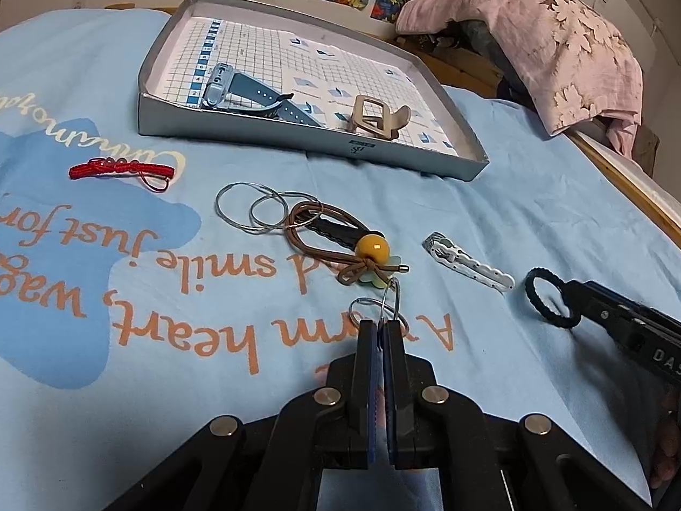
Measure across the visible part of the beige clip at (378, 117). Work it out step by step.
Real size ≈ 5.1 cm
Edges: (352, 111), (406, 125)
Apparent size = √((406 - 352)² + (125 - 111)²) = 56 px
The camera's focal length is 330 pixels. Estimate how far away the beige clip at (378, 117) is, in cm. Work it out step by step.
Distance from the camera = focal length × real size / apparent size = 330 × 5.1 / 56 = 30.1 cm
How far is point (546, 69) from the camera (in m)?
0.524
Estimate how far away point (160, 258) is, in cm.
13.4
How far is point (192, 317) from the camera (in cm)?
12.1
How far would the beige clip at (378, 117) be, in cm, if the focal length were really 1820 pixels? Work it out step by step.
Distance from the camera = focal length × real size / apparent size = 1820 × 5.1 / 56 = 165.8 cm
